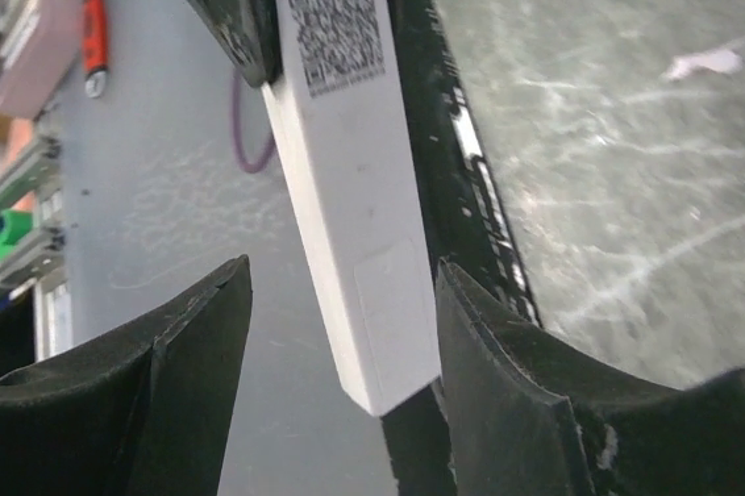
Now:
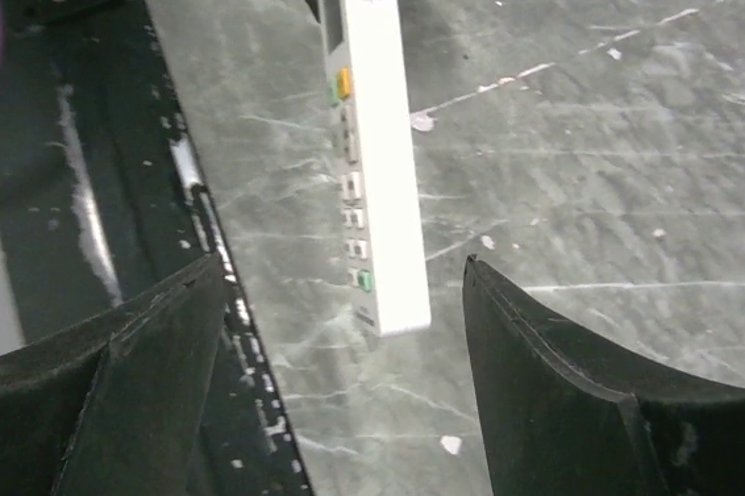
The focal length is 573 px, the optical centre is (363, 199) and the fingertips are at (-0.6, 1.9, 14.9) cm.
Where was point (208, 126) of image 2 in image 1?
[485, 97]
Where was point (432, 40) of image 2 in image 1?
out of view
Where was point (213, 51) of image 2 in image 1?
[487, 22]
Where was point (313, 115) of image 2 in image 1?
[588, 71]
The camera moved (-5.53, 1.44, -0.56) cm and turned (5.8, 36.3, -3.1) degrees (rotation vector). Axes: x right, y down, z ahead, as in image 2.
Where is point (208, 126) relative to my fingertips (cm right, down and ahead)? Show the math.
In image 1: (485, 97)
Lens distortion: small
Without the rotation = (485, 97) rotated by (-5.8, -36.3, 3.1) degrees = (110, 150)
Parallax in x = 110 - 208 = -98 px
Pixels from centre = 110 - 363 = -253 px
Depth = (focal length × move right - pixels from centre × move ahead) / parallax = (573 × (-5.53) - (-253) × (-0.56)) / (-98) = (-3168.69 - 141.68) / (-98) = -3310.37 / (-98) = 33.8 cm
Right of the camera = (x - centre x) × depth / focal length = (208 - 363) × 33.8 / 573 = -9.1 cm
Down from the camera = (y - centre y) × depth / focal length = (126 - 199) × 33.8 / 573 = -4.3 cm
From the fingertips = (right, down, depth) - fingertips = (-9.1, -4.3, 33.8) - (-0.6, 1.9, 14.9) = (-8.5, -6.2, 18.9) cm
Is that point where the fingertips would close? no
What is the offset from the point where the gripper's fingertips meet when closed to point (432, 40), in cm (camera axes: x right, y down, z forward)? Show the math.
In image 1: out of view, so can't triangulate
Depth ≈ 34.9 cm
Right of the camera = (x - centre x) × depth / focal length = (432 - 363) × 34.9 / 573 = 4.2 cm
Down from the camera = (y - centre y) × depth / focal length = (40 - 199) × 34.9 / 573 = -9.7 cm
From the fingertips = (right, down, depth) - fingertips = (4.2, -9.7, 34.9) - (-0.6, 1.9, 14.9) = (4.8, -11.6, 20.0) cm
Is that point where the fingertips would close? no
